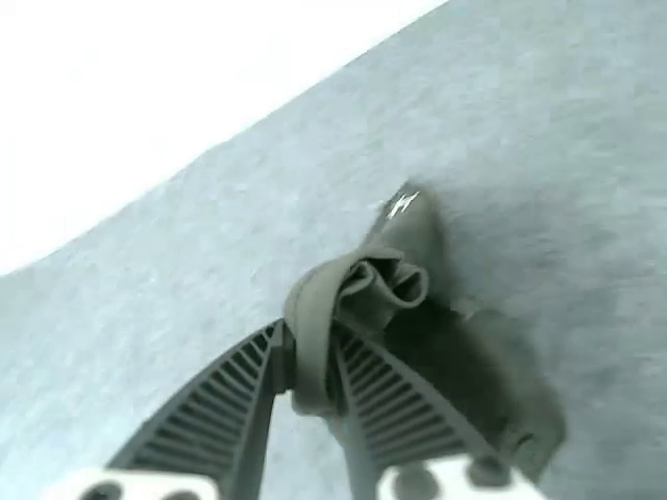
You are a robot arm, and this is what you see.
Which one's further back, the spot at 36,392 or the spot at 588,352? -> spot at 36,392
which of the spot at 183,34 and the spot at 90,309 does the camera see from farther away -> spot at 90,309
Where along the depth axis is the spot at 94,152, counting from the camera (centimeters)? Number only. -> 49.3
